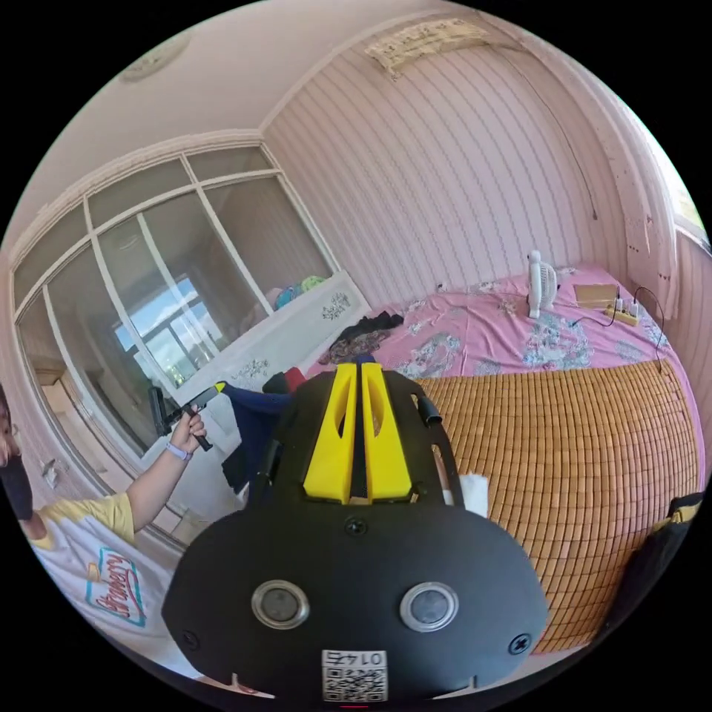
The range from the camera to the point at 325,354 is 162 centimeters.
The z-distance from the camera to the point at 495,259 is 125 centimeters.
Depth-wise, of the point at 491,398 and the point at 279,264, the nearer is the point at 491,398.
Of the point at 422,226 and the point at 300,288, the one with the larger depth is the point at 300,288.
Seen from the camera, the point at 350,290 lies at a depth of 197 centimeters.
